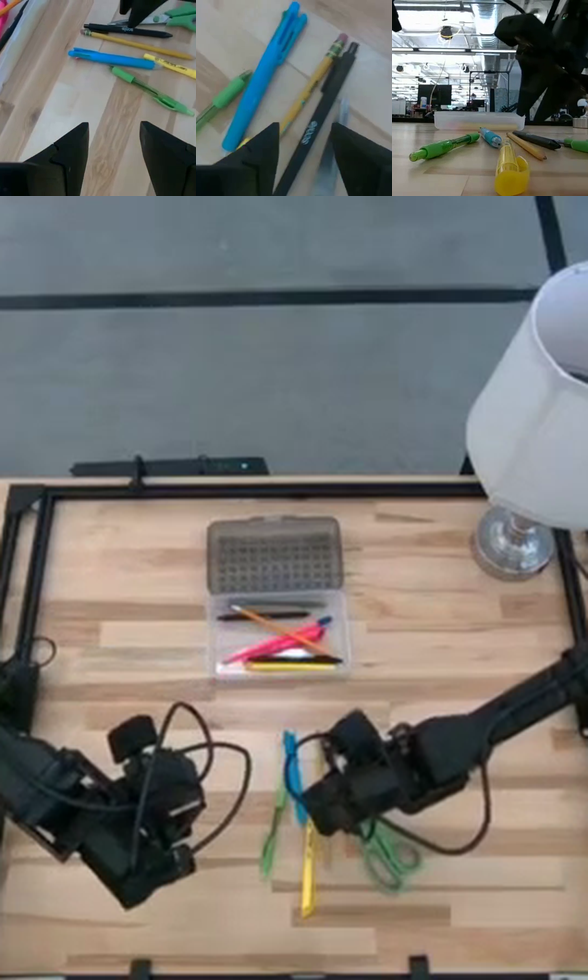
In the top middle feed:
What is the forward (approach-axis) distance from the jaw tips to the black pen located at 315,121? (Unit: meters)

Roughly 0.025 m ahead of the tips.

